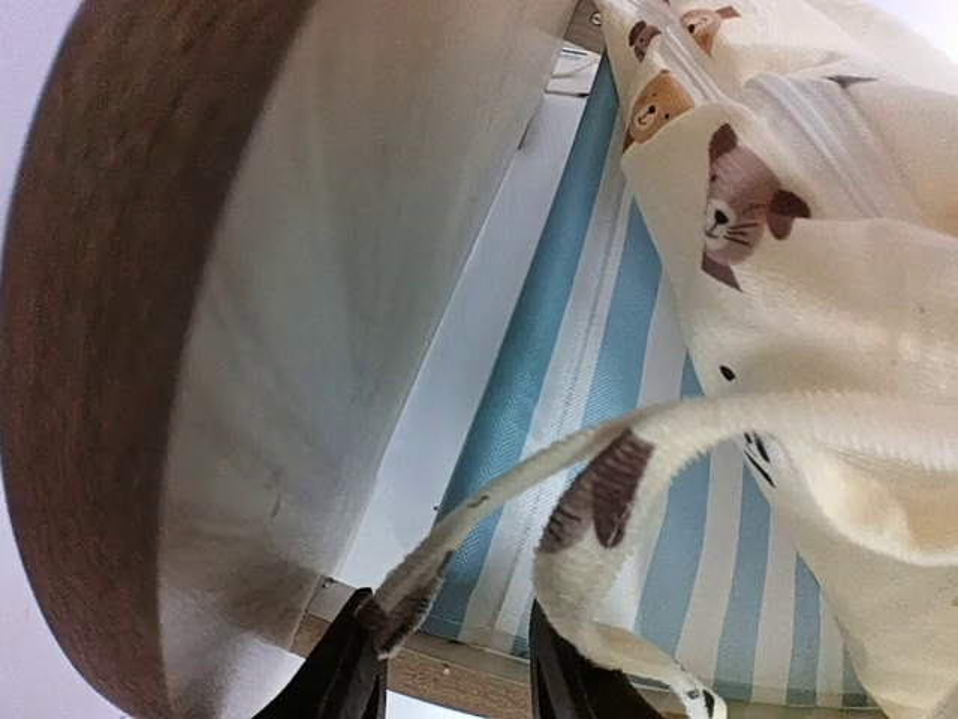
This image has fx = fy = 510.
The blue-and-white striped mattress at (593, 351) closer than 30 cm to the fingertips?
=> Yep
